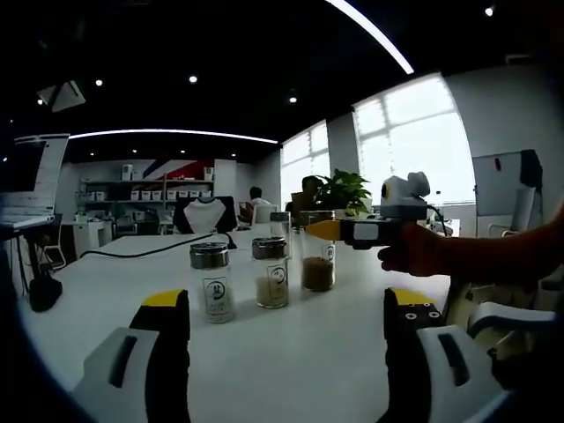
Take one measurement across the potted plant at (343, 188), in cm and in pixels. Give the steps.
Physical size ≈ 24.0 cm
Opposite edges: (341, 213), (346, 171)
Size in pixels = sqrt((346 - 341)^2 + (213 - 171)^2) = 42 px
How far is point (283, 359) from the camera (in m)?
0.116
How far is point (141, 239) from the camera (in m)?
0.730
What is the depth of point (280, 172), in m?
4.574
